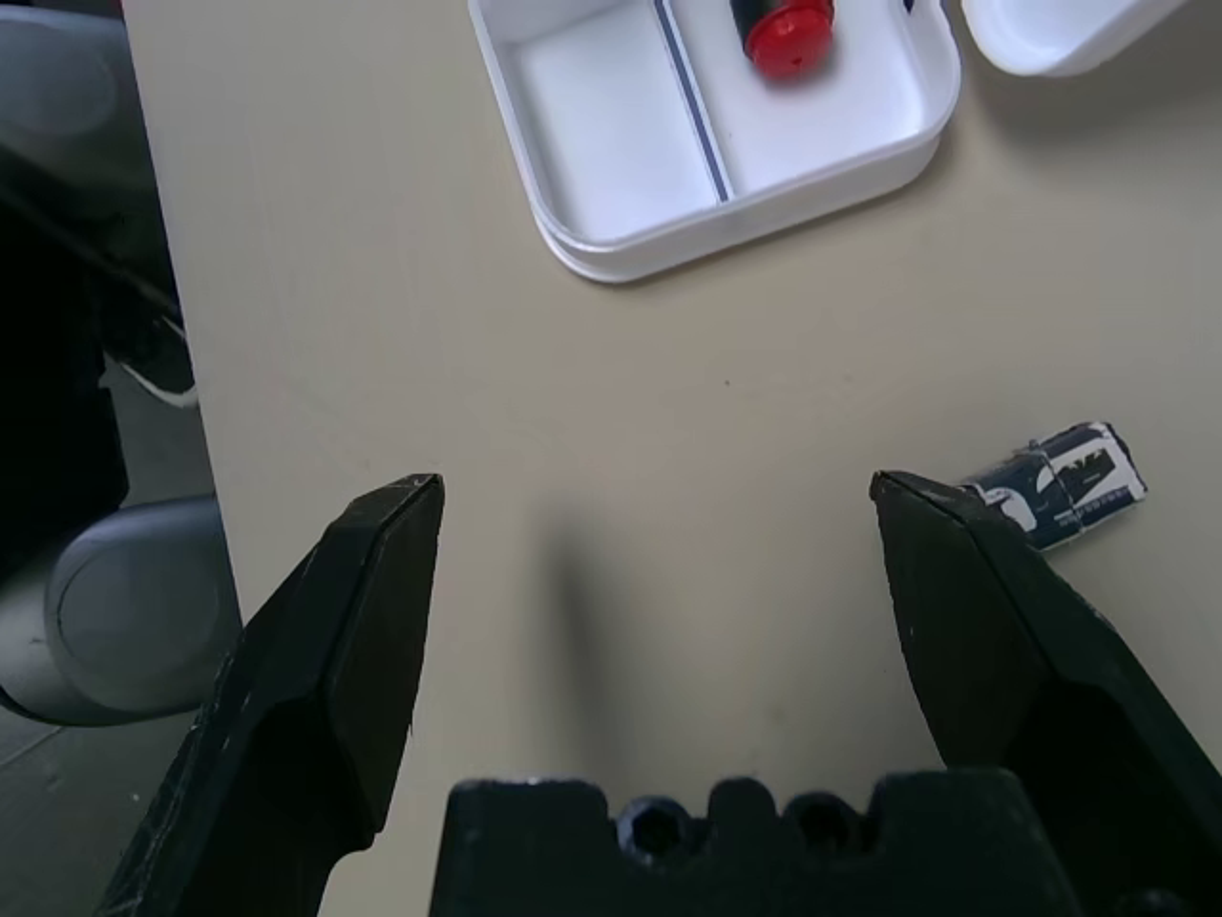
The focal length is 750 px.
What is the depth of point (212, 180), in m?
0.18
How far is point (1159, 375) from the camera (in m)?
0.14
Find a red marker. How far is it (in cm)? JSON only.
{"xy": [787, 33], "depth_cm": 14.7}
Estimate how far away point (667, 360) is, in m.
0.16
